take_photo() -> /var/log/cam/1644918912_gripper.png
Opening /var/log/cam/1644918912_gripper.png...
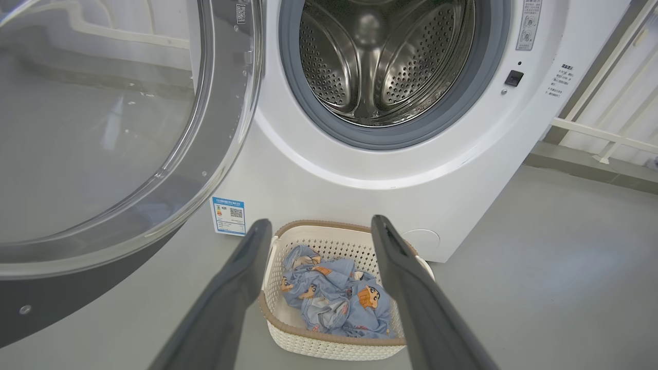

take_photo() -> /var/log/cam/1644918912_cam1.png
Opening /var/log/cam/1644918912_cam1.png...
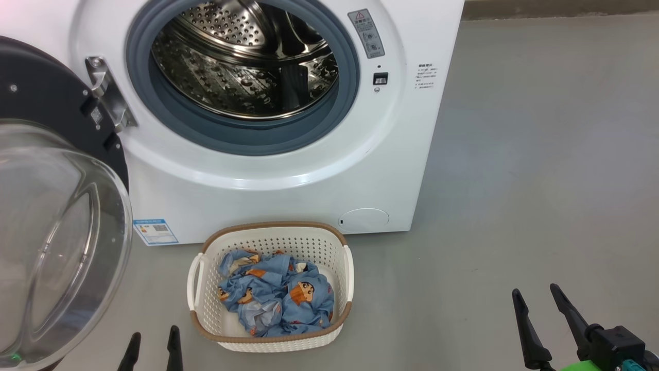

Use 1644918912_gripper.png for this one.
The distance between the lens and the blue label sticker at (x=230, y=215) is 53.7 cm.
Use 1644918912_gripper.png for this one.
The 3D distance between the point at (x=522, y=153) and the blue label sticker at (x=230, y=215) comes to 56.4 cm.
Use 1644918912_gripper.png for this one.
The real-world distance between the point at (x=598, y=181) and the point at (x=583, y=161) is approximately 13.1 cm.
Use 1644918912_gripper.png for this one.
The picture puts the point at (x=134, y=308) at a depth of 43.8 cm.
